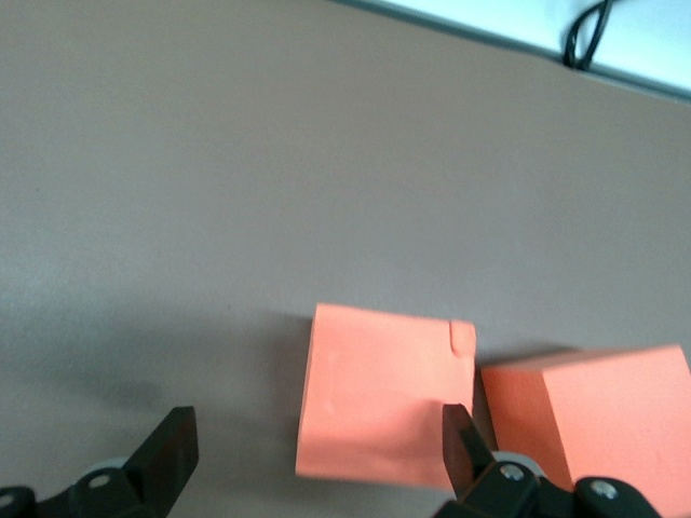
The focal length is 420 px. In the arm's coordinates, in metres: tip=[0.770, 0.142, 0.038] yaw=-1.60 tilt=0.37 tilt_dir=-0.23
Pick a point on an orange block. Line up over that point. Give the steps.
Orange block: pixel (384, 371)
Going straight down, the gripper lands at: (320, 412)
Gap right in the picture ≈ 0.023 m
Gap up in the picture ≈ 0.016 m
Picture right, in the arm's axes = (cos(yaw), sin(yaw)) = (cos(-1.60), sin(-1.60)) = (-0.029, -1.000)
Picture up, in the arm's axes = (-sin(yaw), cos(yaw)) = (1.000, -0.029)
Move = gap right × picture right + gap up × picture up = 0.023 × (-0.029, -1.000) + 0.016 × (1.000, -0.029) = (0.015, -0.023) m
Goal = tip + move = (0.770, 0.142) + (0.015, -0.023) = (0.785, 0.119) m
Length of the move = √(0.015² + (-0.023)²) = 0.027 m
Lined up already (within 0.02 m)? 0.027 ≥ 0.02, so no
